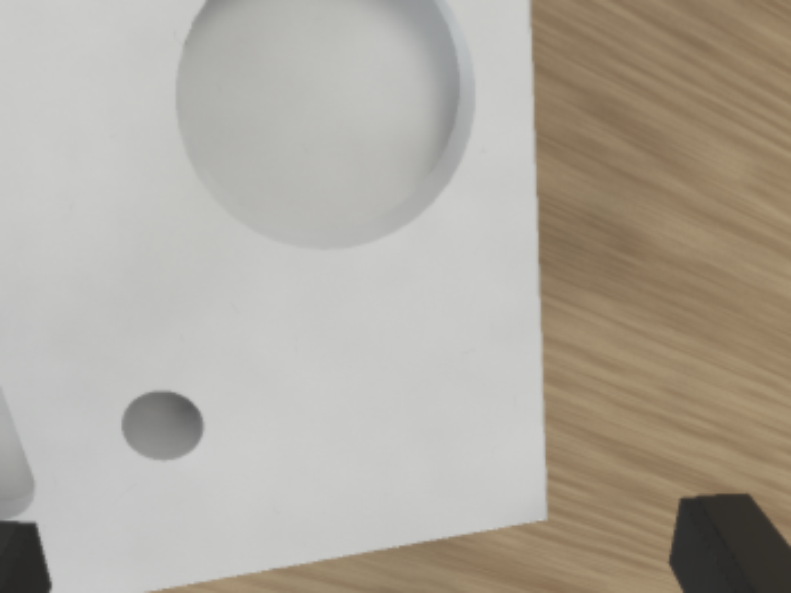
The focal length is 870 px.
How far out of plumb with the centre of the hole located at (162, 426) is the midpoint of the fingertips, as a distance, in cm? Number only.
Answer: 3.1
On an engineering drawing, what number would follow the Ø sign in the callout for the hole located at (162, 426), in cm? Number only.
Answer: 1.3
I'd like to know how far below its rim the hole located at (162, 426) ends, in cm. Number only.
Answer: 1.6
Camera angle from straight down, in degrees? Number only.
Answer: 24
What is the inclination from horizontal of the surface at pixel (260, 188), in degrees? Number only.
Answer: 0
